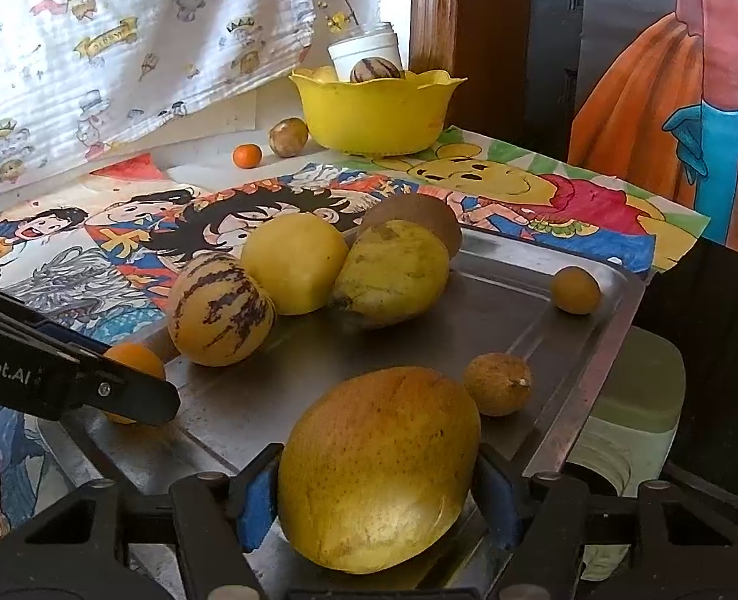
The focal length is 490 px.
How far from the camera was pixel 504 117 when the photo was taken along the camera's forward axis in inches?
30.91

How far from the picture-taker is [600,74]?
2.260 ft

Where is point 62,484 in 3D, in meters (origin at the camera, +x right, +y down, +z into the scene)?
(-0.126, 0.072, 0.164)

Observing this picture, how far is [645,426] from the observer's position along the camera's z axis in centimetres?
58.2

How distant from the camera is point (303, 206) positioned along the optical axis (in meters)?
0.431

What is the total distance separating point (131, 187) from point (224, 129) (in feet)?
0.507

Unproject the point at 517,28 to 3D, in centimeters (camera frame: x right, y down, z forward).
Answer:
(24.1, -45.7, 71.5)

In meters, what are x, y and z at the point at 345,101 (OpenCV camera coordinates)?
(-0.027, -0.216, 0.514)

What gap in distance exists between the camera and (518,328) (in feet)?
0.845

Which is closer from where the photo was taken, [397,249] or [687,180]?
[397,249]

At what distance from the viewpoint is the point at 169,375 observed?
0.743 feet

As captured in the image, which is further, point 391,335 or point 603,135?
point 603,135

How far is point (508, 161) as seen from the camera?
0.580m

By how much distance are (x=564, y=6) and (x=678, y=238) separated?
505 millimetres

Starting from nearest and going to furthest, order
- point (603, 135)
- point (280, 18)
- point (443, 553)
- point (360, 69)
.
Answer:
point (443, 553) → point (360, 69) → point (280, 18) → point (603, 135)

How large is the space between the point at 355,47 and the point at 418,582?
1.761ft

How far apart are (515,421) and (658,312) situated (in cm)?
73.3

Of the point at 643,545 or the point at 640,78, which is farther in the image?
the point at 640,78

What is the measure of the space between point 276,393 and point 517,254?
0.195 metres

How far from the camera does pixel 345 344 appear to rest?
0.817ft

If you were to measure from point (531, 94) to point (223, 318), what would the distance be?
30.35 inches

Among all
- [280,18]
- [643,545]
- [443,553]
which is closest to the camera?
[643,545]

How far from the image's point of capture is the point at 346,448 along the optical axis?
107mm
